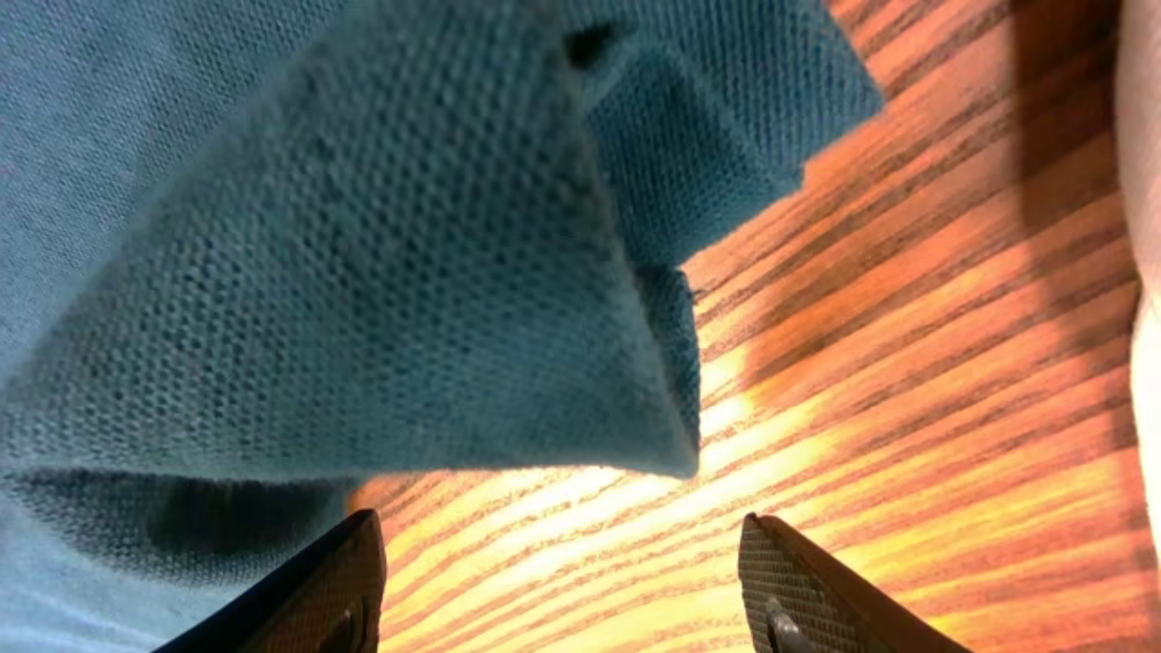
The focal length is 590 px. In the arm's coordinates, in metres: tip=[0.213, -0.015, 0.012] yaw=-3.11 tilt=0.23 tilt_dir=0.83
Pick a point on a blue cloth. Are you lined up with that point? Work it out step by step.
Blue cloth: at (360, 205)
Spot straight below the gripper: (595, 433)
Error right in the image ≈ -0.019 m
Error up in the image ≈ 0.060 m
Image right, in the arm's axes = (cos(yaw), sin(yaw)) = (cos(-3.11), sin(-3.11)) = (-1.000, -0.032)
Image up, in the arm's axes = (-sin(yaw), cos(yaw)) = (0.032, -1.000)
Move = error right × image right + error up × image up = -0.019 × (-1.000, -0.032) + 0.060 × (0.032, -1.000) = (0.021, -0.059) m
New position = tip + move = (0.213, -0.015) + (0.021, -0.059) = (0.234, -0.074) m
Length of the move = √(0.021² + (-0.059)²) = 0.063 m
Lined up (within 0.02 m)? 0.063 ≥ 0.02, so no
